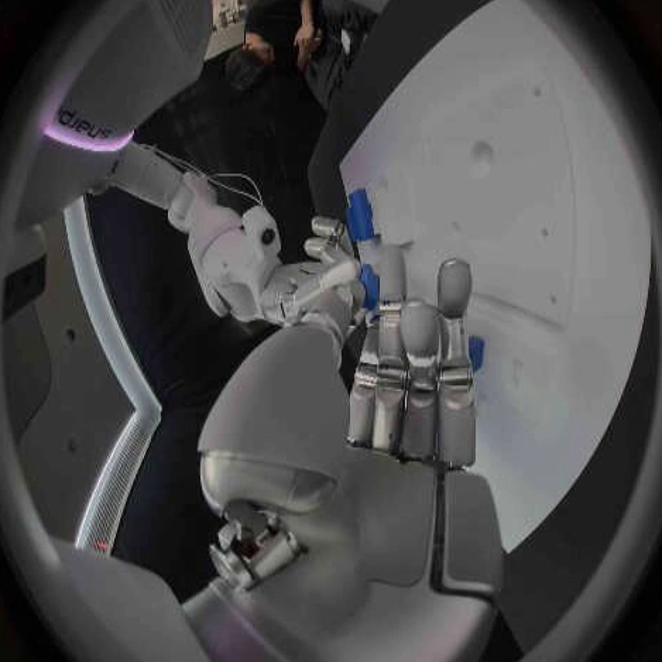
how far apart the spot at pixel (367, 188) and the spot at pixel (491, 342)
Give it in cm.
roughly 21.1 cm

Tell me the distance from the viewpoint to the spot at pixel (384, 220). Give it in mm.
Somewhere near 205 mm.

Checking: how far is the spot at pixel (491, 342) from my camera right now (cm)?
That's 11.7 cm.

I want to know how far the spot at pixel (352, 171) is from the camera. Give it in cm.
The camera is 27.1 cm from the spot at pixel (352, 171).

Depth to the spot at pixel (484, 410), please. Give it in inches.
5.5 in from the camera.

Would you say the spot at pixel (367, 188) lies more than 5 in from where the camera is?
yes

